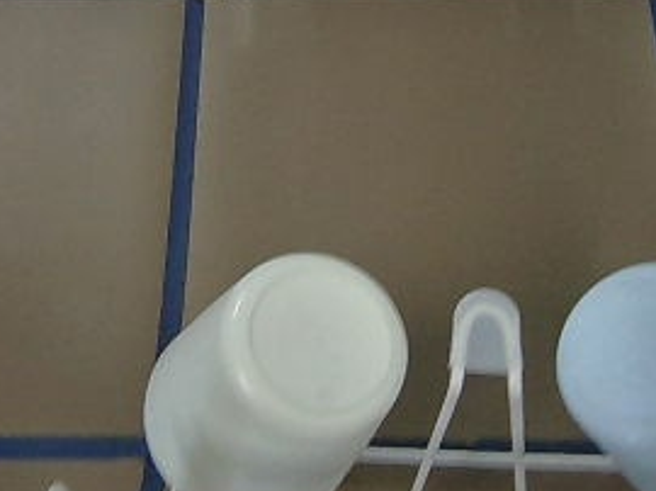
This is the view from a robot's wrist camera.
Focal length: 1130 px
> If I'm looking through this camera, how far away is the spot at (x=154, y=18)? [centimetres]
57.4
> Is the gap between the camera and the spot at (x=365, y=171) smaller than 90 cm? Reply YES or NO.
YES.
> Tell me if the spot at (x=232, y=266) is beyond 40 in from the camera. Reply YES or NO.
NO.
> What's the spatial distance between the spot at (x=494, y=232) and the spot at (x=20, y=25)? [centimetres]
26.5
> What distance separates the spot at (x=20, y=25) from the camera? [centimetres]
57.7
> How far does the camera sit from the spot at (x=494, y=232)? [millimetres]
514
